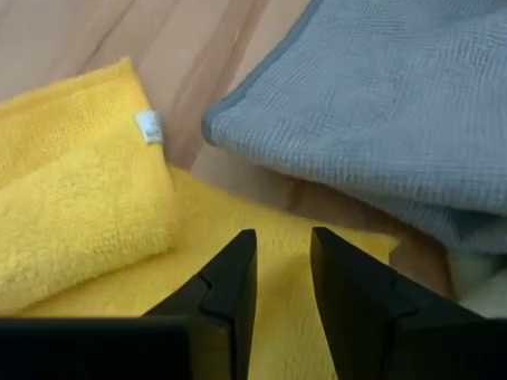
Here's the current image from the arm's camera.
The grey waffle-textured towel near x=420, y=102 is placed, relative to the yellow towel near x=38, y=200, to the right in this shot.
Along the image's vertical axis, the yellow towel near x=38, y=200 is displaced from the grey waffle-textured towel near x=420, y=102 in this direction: down.
